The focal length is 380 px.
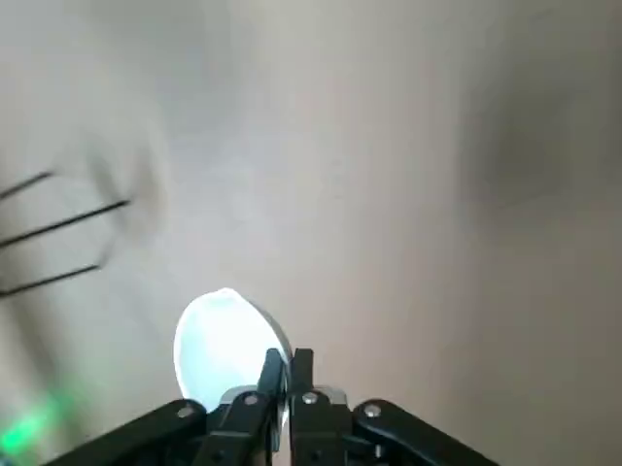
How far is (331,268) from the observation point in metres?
0.327

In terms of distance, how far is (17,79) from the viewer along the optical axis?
1.229 ft

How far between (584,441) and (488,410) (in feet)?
0.237

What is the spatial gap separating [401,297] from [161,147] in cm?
25.2

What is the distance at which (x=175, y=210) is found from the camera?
36.5cm

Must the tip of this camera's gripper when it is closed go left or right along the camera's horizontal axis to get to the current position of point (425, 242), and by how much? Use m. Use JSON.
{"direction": "right", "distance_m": 0.095}

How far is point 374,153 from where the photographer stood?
27.7 centimetres

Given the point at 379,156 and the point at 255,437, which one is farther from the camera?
the point at 379,156

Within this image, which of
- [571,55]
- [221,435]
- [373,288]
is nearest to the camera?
[221,435]

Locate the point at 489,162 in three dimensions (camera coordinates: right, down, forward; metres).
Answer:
(0.119, -0.049, 0.252)

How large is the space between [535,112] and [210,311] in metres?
0.224

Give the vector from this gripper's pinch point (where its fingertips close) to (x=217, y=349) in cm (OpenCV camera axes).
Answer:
(-3.4, -0.4, 1.2)

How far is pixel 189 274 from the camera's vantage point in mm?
390

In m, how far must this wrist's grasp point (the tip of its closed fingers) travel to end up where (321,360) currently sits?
0.227

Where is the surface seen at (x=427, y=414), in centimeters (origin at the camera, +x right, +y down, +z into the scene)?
(10.7, 16.8, 34.9)

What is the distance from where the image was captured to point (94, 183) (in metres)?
0.391

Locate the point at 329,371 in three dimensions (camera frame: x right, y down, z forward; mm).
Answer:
(17, 135, 372)

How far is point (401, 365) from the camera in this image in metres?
0.339

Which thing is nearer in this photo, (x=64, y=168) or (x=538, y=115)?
(x=538, y=115)

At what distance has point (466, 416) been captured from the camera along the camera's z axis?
1.098ft

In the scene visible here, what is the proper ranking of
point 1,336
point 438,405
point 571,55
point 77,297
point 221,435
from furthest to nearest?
point 1,336 → point 77,297 → point 438,405 → point 571,55 → point 221,435

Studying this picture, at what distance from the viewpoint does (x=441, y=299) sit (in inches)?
11.84

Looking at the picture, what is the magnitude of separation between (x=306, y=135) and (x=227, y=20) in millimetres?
102

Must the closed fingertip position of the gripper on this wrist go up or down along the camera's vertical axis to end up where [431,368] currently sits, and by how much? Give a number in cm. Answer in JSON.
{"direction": "down", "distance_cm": 6.3}

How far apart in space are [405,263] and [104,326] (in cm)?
39.7

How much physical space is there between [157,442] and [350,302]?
0.827ft

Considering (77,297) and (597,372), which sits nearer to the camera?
(597,372)
